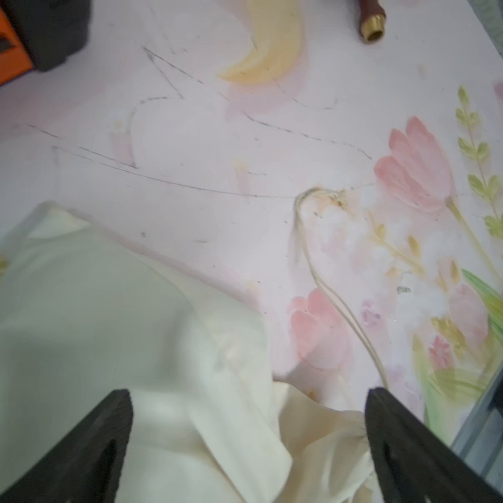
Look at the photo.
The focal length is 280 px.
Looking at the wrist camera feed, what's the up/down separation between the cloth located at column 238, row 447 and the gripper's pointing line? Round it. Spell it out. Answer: Down: three inches
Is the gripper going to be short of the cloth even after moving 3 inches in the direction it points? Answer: No
